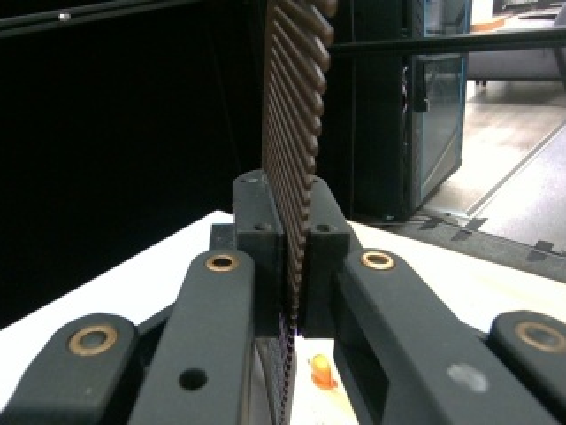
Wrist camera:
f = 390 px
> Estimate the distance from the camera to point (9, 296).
1.077 m
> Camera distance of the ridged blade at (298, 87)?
0.074 m
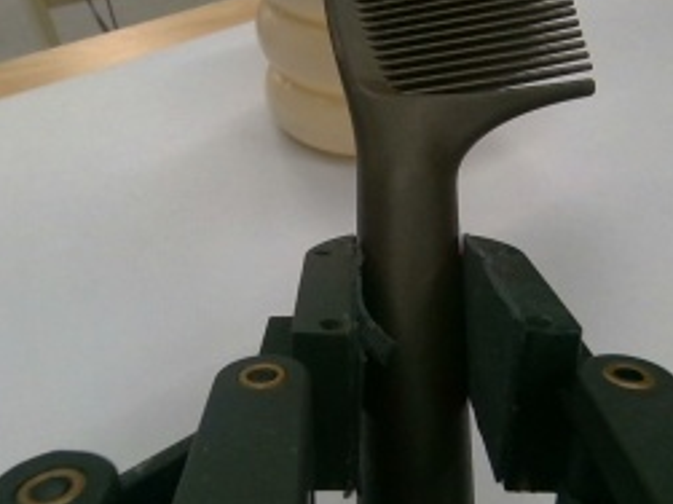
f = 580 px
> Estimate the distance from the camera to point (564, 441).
0.076 m
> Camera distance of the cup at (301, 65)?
0.262 m
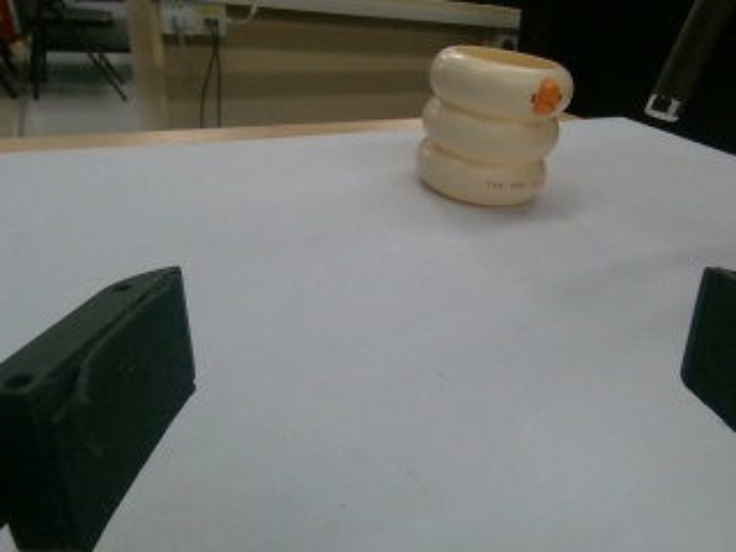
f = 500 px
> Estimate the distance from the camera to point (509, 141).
0.341 m
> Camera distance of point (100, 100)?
2.852 m
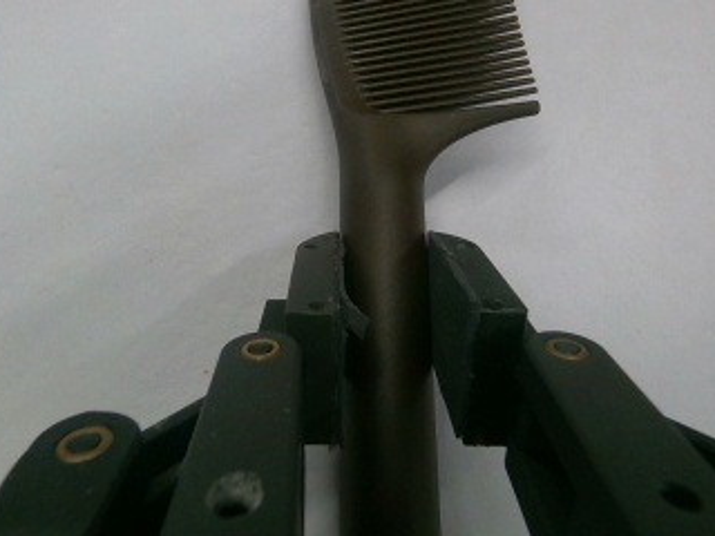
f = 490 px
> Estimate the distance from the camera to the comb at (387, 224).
0.095 m
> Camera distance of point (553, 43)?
0.140 m
